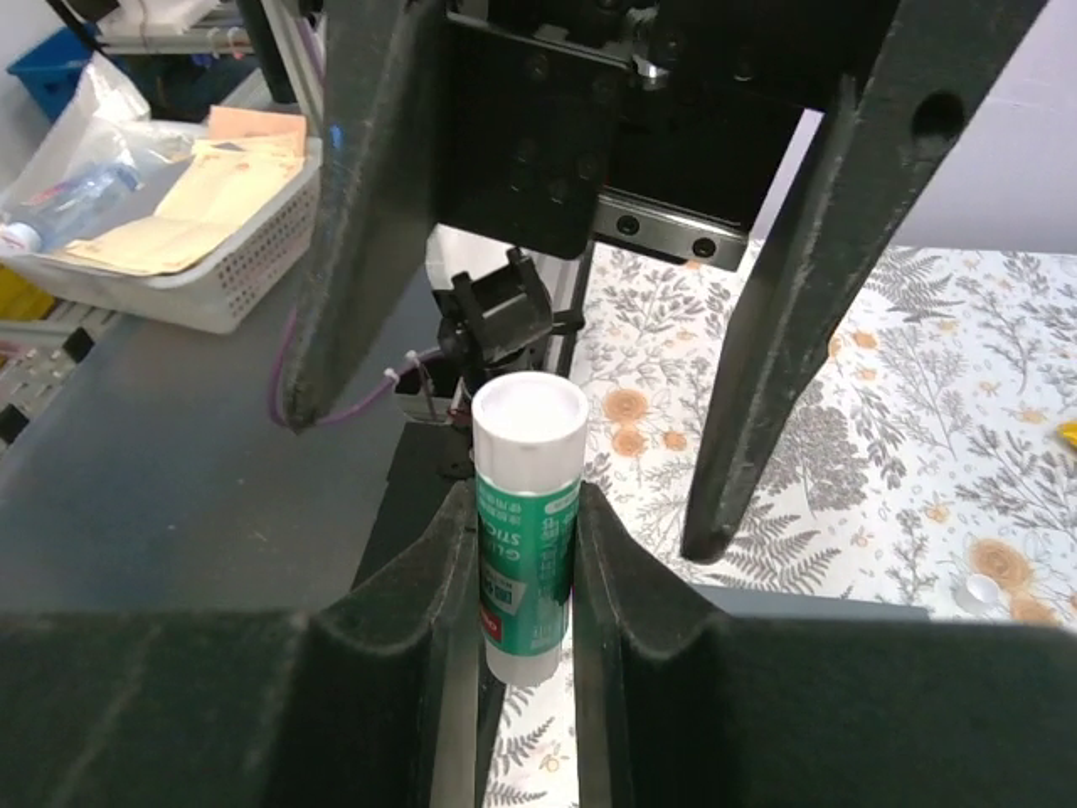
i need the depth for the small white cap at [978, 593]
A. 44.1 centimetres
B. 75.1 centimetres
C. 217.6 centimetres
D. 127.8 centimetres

A

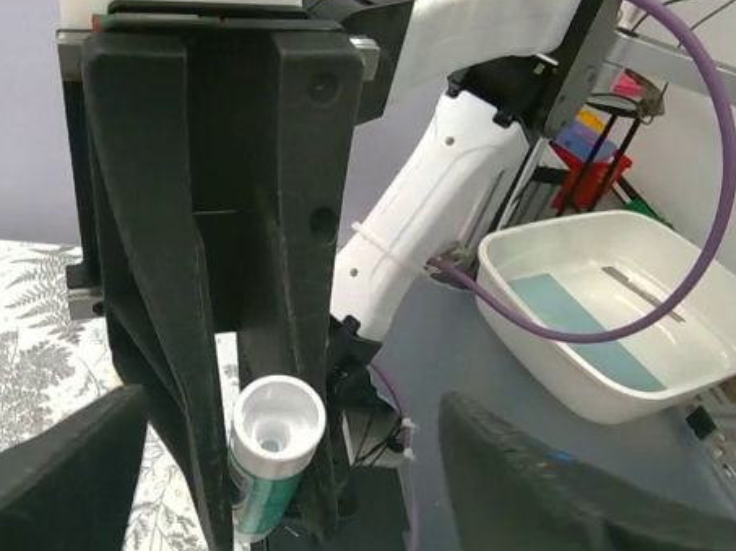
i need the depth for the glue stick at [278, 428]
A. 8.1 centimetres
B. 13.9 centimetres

B

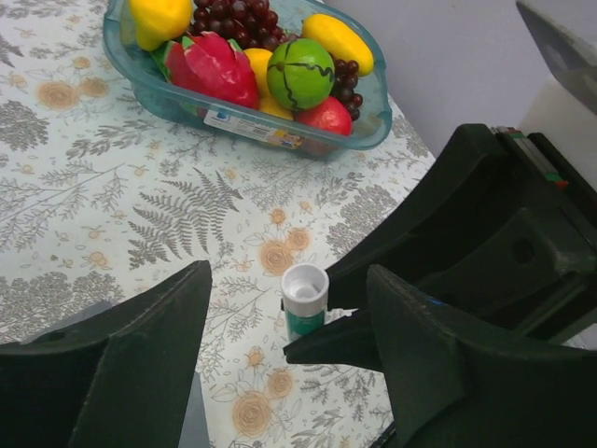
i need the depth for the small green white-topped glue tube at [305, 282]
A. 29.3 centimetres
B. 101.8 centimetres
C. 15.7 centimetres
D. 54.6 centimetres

C

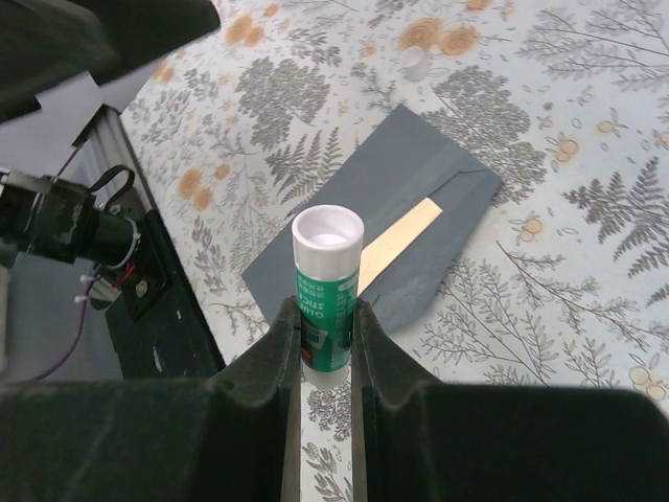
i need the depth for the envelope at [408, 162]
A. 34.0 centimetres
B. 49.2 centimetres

A

